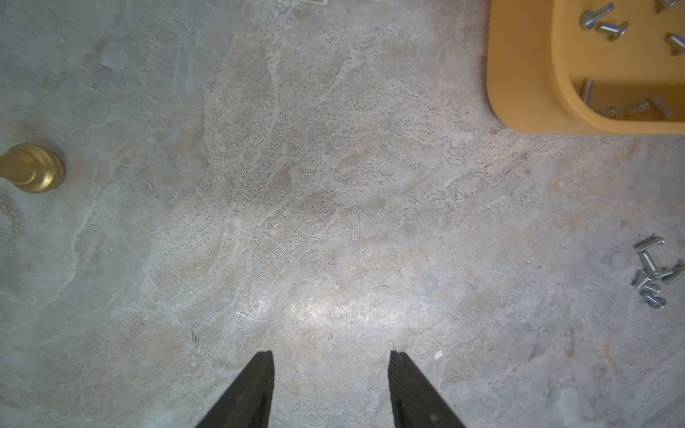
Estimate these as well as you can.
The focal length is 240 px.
- please estimate depth for the screw near (590, 16)
- about 17.7 centimetres
- Distance and direction, both horizontal and vertical, from the gripper's aim to the screw near (590, 16)?
- right by 19.0 centimetres and up by 13.6 centimetres
